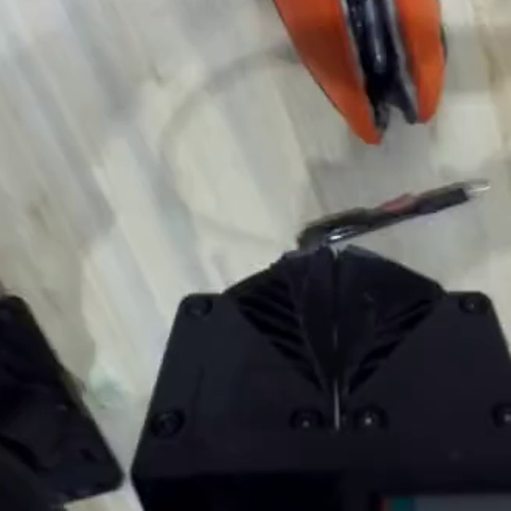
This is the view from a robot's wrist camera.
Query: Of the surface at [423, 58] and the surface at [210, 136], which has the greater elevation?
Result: The surface at [423, 58].
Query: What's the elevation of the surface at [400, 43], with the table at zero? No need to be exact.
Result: Around 8 centimeters.
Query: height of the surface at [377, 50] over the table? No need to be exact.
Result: Around 8 centimeters.
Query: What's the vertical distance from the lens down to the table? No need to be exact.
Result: Around 39 centimeters.
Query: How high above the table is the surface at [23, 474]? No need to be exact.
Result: Around 9 centimeters.
